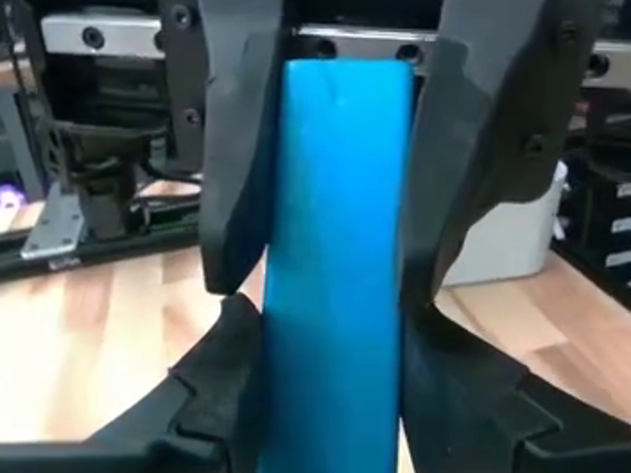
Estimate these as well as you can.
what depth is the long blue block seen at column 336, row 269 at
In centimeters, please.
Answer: 10.1cm
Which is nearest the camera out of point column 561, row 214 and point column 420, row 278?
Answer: Point column 420, row 278
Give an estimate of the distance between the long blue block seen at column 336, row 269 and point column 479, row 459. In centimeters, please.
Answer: 4.1cm
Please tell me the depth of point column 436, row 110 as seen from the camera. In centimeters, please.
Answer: 9.6cm
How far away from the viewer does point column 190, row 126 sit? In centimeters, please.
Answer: 14.0cm
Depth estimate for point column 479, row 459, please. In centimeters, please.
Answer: 6.8cm
